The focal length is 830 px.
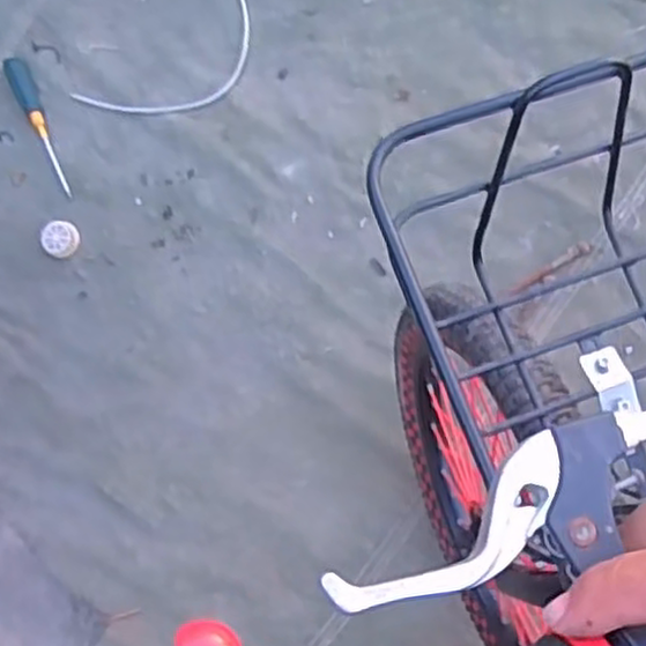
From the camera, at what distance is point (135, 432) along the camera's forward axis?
45.29 inches

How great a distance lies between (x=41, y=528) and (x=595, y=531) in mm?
1067

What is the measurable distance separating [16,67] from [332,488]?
728 mm

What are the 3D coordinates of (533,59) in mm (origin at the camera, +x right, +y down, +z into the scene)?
(275, -339, 1102)

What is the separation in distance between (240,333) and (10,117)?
0.44 m

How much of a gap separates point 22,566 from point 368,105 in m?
0.80

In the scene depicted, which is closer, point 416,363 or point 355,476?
point 416,363

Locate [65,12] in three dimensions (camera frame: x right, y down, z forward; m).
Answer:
(-0.352, -0.422, 1.219)

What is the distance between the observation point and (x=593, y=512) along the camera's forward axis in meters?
0.24

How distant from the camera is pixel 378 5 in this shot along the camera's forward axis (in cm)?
114.1

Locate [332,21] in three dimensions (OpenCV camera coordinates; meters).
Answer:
(0.015, -0.396, 1.151)

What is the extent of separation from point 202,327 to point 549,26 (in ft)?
1.97

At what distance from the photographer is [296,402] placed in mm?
1110

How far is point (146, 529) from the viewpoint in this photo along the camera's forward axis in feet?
3.74

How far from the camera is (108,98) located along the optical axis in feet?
3.93

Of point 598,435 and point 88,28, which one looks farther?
point 88,28

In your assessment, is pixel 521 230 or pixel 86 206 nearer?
pixel 521 230

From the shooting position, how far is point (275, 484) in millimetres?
1102

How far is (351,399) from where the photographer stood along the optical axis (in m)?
1.09

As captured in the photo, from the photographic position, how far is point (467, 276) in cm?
108.4

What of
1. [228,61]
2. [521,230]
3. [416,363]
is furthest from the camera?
[228,61]

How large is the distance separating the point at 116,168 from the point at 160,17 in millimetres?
213

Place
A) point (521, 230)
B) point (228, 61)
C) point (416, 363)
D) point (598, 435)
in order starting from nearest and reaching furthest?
point (598, 435) → point (416, 363) → point (521, 230) → point (228, 61)
